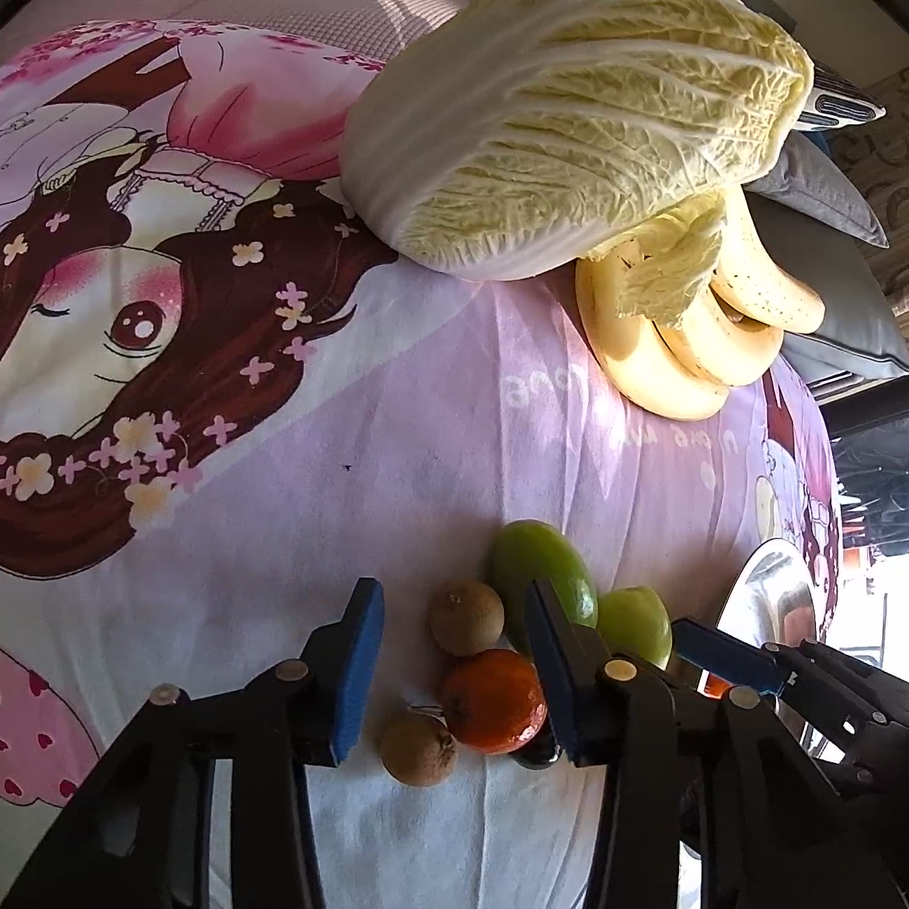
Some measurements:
From where the picture was taken, the small brown fruit seen at (466, 610) is about 13 cm away.
